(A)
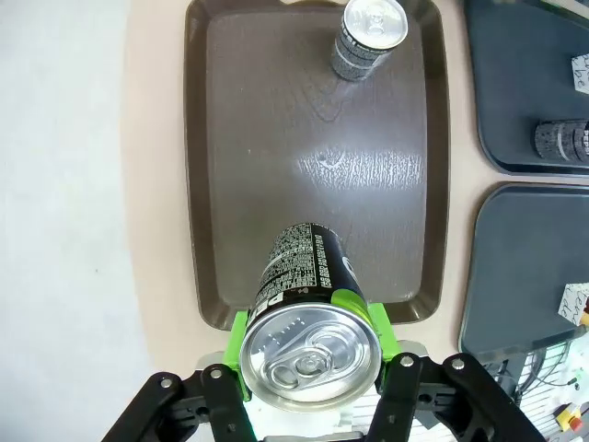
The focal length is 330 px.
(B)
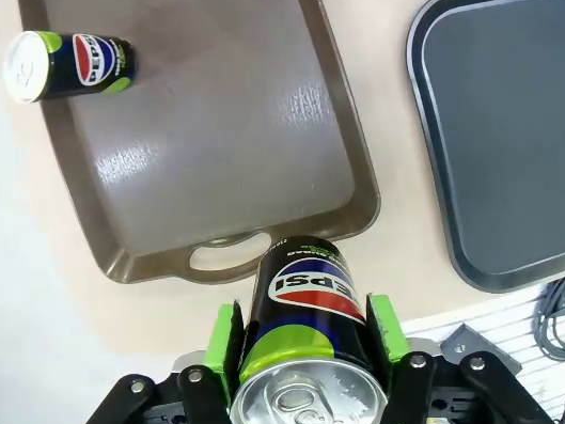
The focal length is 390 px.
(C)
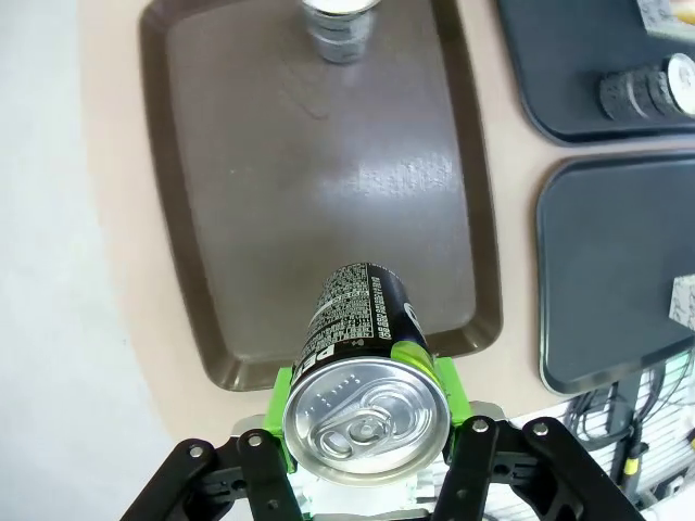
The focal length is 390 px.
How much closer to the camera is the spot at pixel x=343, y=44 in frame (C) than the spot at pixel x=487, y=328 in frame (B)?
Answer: 25 cm.
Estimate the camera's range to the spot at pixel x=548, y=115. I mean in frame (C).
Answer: Roughly 33 cm.
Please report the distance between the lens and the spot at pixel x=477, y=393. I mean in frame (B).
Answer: Roughly 9 cm.
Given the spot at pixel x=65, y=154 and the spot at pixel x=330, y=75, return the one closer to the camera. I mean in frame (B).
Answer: The spot at pixel x=330, y=75.
